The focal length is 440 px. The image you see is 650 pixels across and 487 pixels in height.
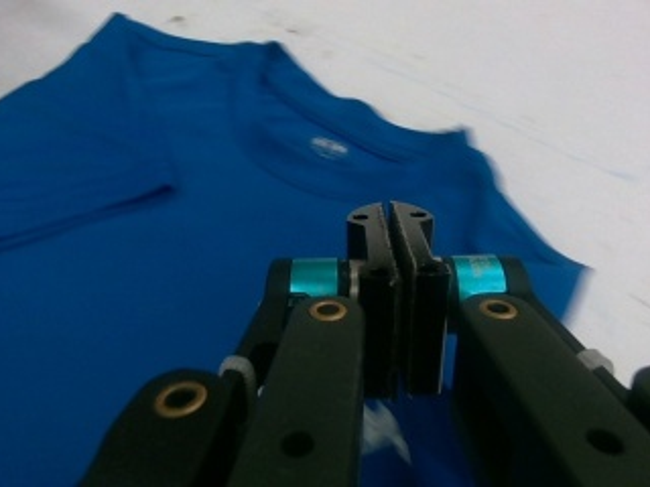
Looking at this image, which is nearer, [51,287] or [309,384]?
[309,384]

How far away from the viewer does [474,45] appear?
27.7 cm

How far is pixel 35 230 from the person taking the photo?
0.659 ft

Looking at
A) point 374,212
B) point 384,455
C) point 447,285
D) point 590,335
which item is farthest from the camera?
point 590,335

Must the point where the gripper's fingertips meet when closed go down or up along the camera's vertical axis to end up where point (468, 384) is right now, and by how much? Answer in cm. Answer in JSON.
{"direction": "down", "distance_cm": 1.7}

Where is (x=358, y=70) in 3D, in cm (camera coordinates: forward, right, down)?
(26.4, 2.0, -10.4)

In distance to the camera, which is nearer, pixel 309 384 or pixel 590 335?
pixel 309 384

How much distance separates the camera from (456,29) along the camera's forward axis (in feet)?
0.934

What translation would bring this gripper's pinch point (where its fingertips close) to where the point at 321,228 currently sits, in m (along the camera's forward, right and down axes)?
(0.091, -0.014, -0.013)

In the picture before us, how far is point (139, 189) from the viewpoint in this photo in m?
0.211

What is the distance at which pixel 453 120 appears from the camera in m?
0.243

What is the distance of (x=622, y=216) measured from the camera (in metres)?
0.211

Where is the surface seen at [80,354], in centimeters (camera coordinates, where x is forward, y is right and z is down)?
(17.4, -9.5, 4.3)

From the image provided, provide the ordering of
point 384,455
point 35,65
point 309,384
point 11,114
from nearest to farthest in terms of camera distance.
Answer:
point 309,384
point 384,455
point 11,114
point 35,65

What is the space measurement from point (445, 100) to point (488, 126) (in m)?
0.029

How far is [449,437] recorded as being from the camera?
15.7 cm

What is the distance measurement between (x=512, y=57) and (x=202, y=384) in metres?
0.284

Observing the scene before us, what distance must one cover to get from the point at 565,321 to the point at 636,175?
0.100m

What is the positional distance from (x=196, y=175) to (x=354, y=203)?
78 mm

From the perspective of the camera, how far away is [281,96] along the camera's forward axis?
0.245 m

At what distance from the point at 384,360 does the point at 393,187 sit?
5.26 inches

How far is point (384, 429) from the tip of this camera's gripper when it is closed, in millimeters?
78

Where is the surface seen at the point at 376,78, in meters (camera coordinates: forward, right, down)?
(0.260, 0.031, -0.098)

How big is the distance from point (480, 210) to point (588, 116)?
0.354 ft

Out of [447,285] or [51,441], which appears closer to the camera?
[447,285]

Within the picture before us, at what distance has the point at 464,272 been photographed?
0.088 meters

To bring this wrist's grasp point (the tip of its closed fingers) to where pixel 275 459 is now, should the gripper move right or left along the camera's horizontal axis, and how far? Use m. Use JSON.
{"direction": "left", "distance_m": 0.018}
